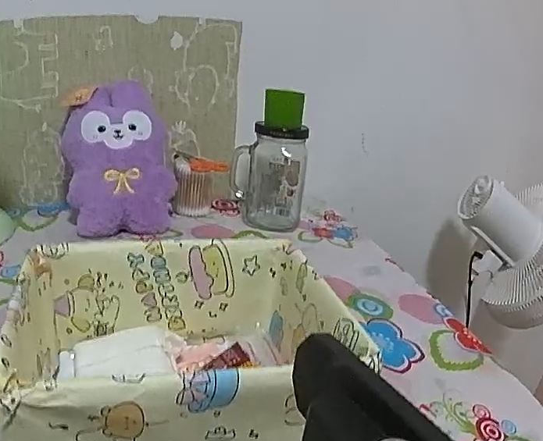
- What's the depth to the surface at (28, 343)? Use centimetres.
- 24.0 cm.
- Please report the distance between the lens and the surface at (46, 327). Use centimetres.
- 30.1 cm.
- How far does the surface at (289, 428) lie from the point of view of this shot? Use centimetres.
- 23.5 cm.
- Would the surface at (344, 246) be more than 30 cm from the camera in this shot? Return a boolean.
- True
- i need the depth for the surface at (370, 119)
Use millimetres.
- 824 mm.
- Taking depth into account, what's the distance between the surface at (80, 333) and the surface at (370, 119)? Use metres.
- 0.643 m.
